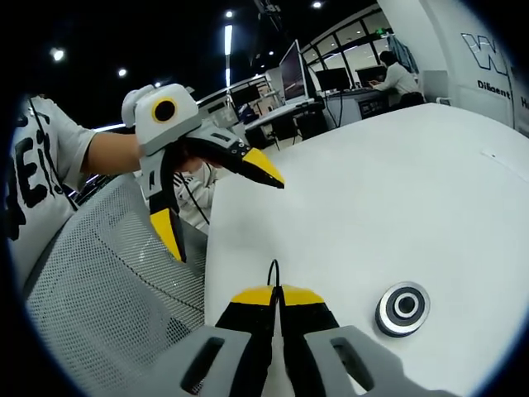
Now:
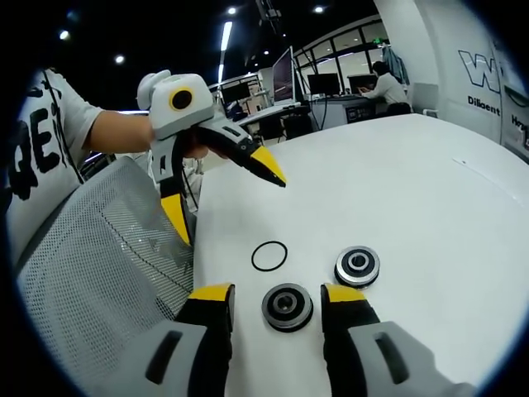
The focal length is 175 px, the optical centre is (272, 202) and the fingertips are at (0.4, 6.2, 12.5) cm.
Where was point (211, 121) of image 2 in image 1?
[199, 130]
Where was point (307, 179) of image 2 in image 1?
[321, 181]
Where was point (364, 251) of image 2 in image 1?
[409, 288]
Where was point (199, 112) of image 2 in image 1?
[185, 122]
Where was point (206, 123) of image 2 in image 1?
[194, 133]
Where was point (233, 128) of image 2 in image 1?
[222, 134]
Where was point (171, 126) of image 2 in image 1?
[158, 139]
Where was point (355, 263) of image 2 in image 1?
[402, 308]
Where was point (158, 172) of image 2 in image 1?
[147, 188]
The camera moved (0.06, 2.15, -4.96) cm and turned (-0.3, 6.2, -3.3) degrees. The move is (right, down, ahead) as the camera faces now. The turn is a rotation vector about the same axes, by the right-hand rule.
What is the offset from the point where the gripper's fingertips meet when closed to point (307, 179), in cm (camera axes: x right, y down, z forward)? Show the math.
Match in image 1: (321, 181)
Lens distortion: small
Without the rotation = (321, 181) rotated by (0.3, -6.2, 3.3) degrees = (302, 183)
Shift in x = 302 - 307 = -5 px, too small to triangulate
Depth by eye ~ 31.9 cm
Right of the camera ~ 6.6 cm
Down from the camera ~ -4.3 cm
Offset = (right, down, depth) - fingertips = (6.6, -4.3, 31.9) - (0.4, 6.2, 12.5) = (6.2, -10.5, 19.4) cm
Would the fingertips close on that exact spot? no
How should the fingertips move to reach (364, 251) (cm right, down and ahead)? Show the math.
Match in image 1: (409, 288)
Lens distortion: too large to triangulate
Depth by eye ~ 14.3 cm
Right of the camera ~ 8.6 cm
Down from the camera ~ 4.5 cm
Offset = (right, down, depth) - fingertips = (8.6, 4.5, 14.3) - (0.4, 6.2, 12.5) = (8.2, -1.7, 1.8) cm
Would the fingertips close on that exact spot? no
